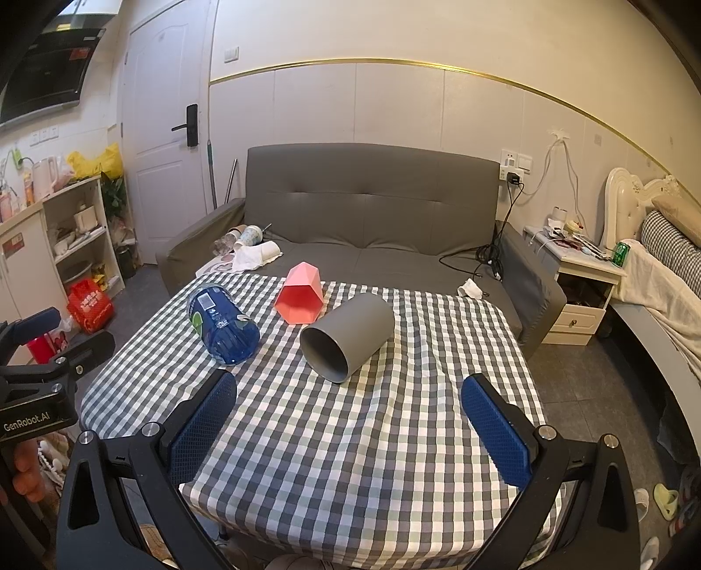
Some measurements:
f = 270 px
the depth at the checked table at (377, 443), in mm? Maybe 227 mm.
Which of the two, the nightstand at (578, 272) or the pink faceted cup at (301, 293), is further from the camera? I'd go with the nightstand.
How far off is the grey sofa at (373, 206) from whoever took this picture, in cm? Somewhere near 110.2 cm.
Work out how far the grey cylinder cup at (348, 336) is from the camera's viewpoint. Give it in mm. Roughly 267 mm.
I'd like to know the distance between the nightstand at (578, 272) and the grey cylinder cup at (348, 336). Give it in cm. That's roughly 111.6 cm.
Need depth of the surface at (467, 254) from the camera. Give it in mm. It's 1102 mm away.
